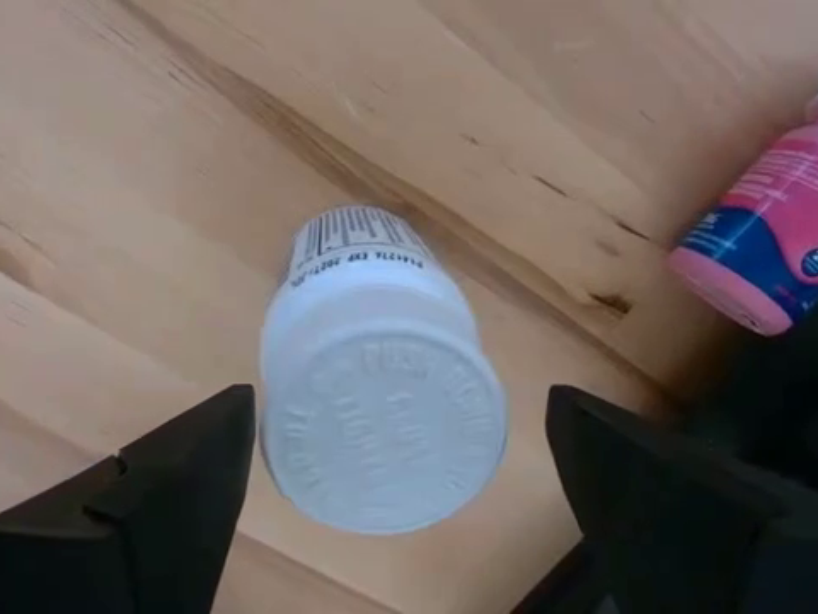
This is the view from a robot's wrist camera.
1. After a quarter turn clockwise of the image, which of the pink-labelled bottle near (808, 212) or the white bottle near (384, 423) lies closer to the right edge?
the pink-labelled bottle
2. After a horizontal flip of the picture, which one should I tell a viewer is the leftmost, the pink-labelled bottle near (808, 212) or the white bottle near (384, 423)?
the pink-labelled bottle
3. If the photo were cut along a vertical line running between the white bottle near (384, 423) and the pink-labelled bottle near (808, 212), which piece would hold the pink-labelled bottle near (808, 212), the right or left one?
right
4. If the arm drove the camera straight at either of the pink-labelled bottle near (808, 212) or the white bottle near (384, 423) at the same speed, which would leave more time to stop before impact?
the pink-labelled bottle
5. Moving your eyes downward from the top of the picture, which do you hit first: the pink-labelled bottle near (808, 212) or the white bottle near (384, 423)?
the pink-labelled bottle
